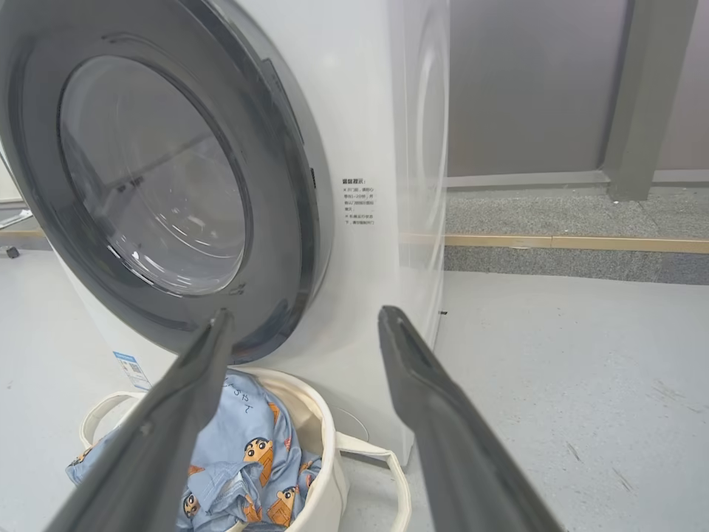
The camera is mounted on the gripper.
Estimate depth: the door @ <153, 185>. Reply in plain English.
Answer: Measured from the camera, the door @ <153, 185> is 19.0 inches away.
How far back from the lens is the spot at pixel <580, 106>? Reply in plain English.
Answer: From the lens, the spot at pixel <580, 106> is about 44.0 inches away.
Who's farther from the camera here, the spot at pixel <120, 324> or the clothes @ <248, 457>? Reply in plain English.
Answer: Comparing how far the spot at pixel <120, 324> and the clothes @ <248, 457> are from the camera, the farther is the spot at pixel <120, 324>.
Tell me if the spot at pixel <5, 139> is nearer to the camera than 7.8 inches.
Answer: no
Taking the spot at pixel <111, 275> as the reference, how far behind it is the spot at pixel <550, 367> in depth? Reply in plain English.
Answer: From the viewpoint, the spot at pixel <550, 367> is farther than the spot at pixel <111, 275> by approximately 10.2 inches.
How far does the camera sit from the spot at pixel <598, 485>? Reply in plain English.
Answer: From the lens, the spot at pixel <598, 485> is about 22.4 inches away.
Estimate the distance between the camera and the spot at pixel <284, 472>. Reply in plain English.
Answer: Along the camera's viewing axis, the spot at pixel <284, 472> is 17.5 inches out.
